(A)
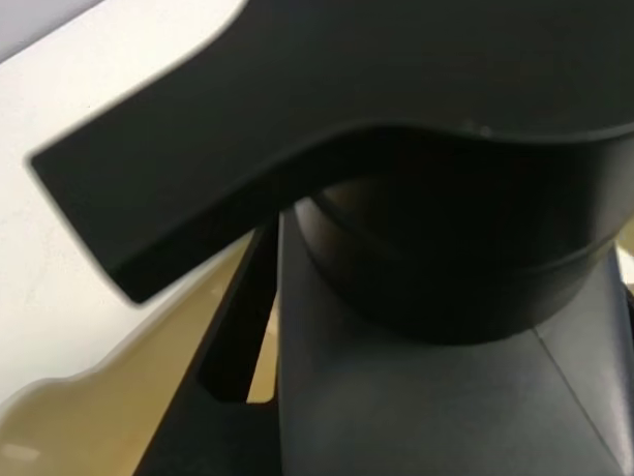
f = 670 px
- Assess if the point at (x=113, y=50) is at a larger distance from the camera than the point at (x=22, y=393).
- Yes.
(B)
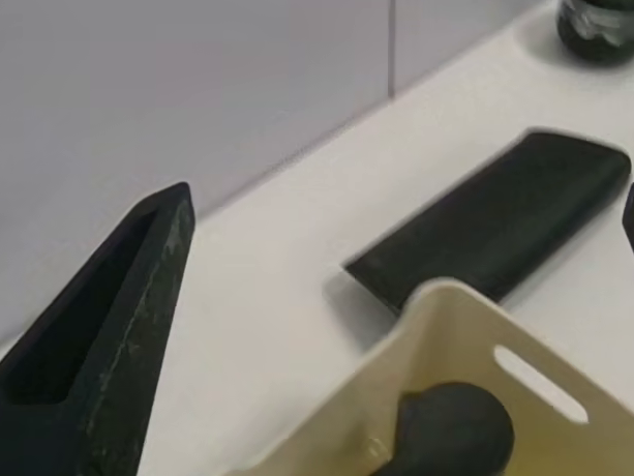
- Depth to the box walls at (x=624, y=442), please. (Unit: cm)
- Estimated at 21.8cm.
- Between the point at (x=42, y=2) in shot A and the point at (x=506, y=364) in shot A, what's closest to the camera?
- The nearer one is the point at (x=506, y=364) in shot A.
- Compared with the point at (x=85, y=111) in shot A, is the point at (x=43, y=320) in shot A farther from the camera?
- No.
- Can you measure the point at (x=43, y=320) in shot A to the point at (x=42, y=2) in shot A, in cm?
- Best guess: 15.3cm.
